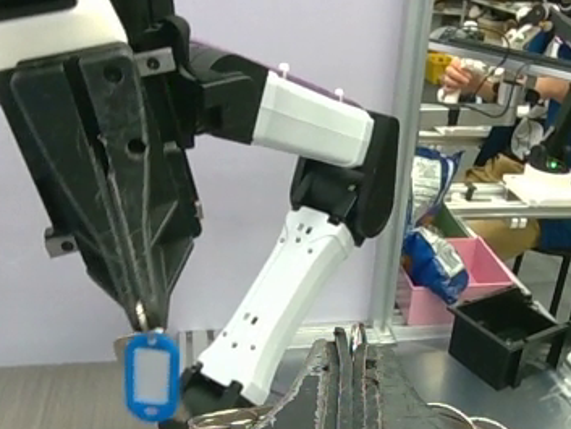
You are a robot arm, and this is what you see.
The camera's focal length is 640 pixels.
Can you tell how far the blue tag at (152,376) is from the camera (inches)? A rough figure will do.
10 in
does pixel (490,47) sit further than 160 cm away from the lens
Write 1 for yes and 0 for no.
0
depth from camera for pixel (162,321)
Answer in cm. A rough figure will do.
27 cm
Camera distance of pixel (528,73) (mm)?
908 mm
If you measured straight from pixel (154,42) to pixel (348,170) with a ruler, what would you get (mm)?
272 mm
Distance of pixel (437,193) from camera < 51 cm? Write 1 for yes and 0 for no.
0
